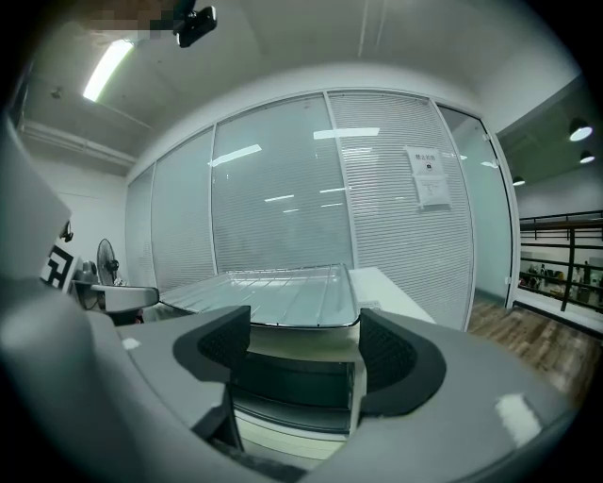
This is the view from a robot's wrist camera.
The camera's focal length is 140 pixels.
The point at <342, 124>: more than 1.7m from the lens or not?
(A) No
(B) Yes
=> A
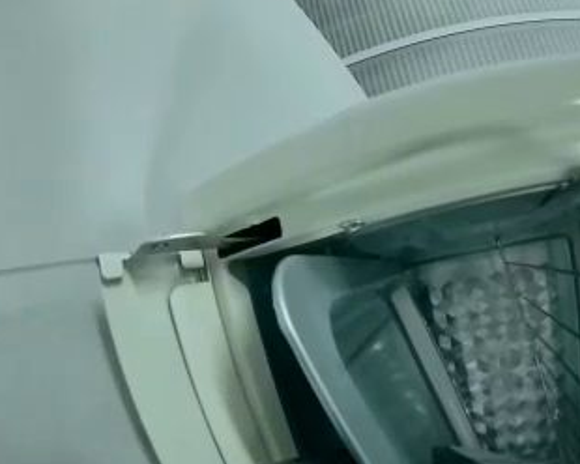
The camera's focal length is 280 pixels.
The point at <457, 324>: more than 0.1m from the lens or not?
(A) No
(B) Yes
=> B
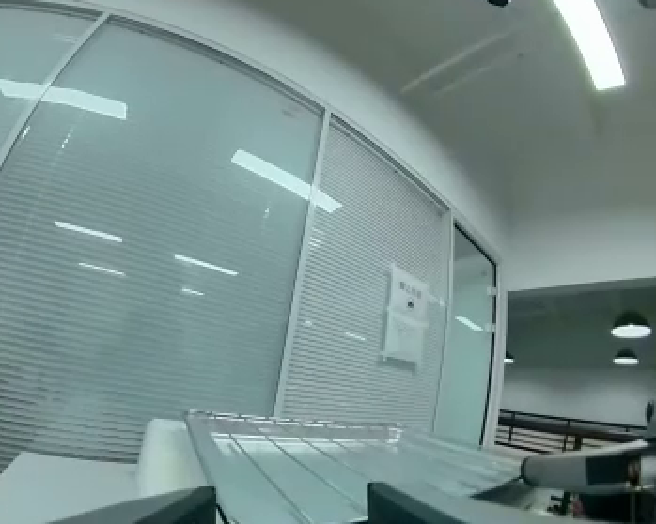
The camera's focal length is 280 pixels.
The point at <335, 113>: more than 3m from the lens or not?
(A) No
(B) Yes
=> A
